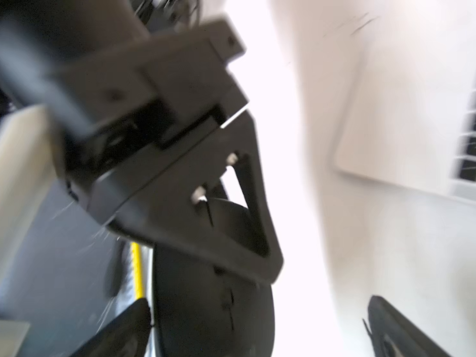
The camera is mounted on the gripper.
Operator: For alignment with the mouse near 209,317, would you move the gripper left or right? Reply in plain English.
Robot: The lateral correction needed for the mouse near 209,317 is to the left.
